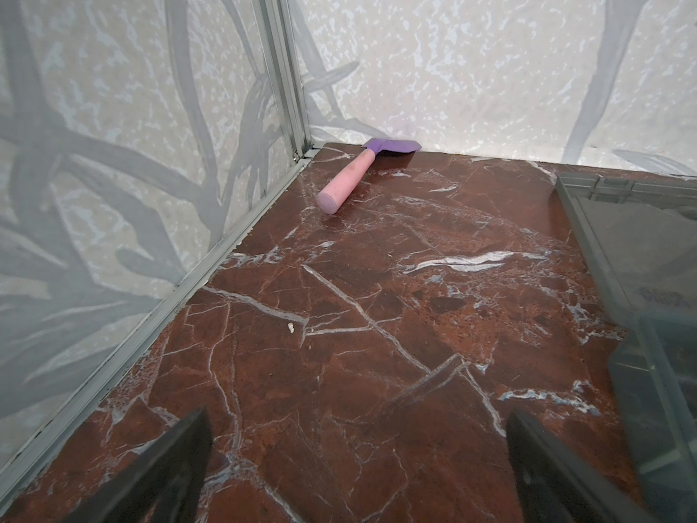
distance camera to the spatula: 32.2 cm.
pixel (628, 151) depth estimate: 34.2 cm.
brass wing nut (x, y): Brass wing nut not found.
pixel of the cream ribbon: Not in view.
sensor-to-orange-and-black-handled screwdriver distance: Not in this picture.
